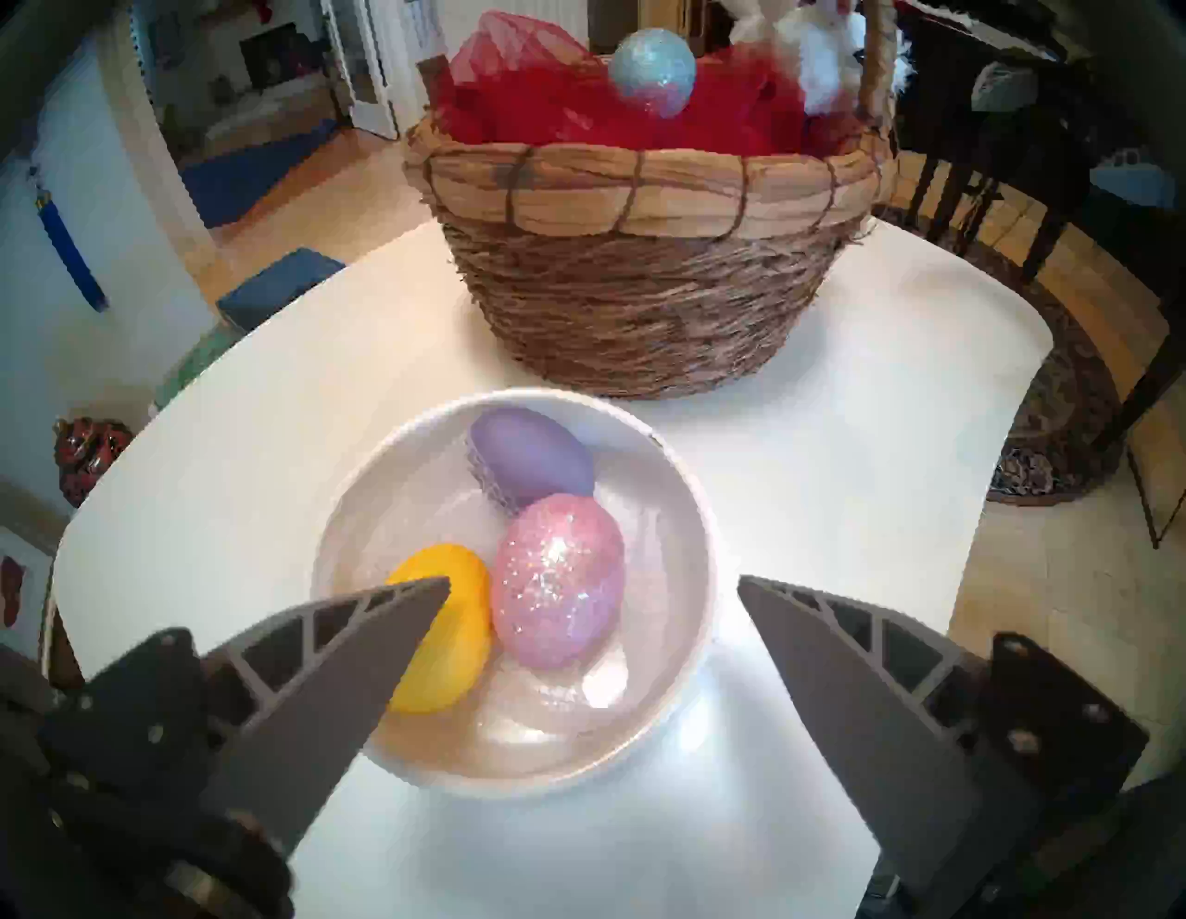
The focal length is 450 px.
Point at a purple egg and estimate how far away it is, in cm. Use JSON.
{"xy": [525, 457], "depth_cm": 16.3}
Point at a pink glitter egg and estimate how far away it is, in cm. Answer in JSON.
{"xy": [558, 575], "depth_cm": 13.3}
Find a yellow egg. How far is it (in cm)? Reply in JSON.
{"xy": [446, 665], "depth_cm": 12.6}
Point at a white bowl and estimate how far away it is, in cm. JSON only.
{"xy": [525, 732], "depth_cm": 14.5}
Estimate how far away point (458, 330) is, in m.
0.289
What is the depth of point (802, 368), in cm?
26.2
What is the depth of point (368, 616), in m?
0.081
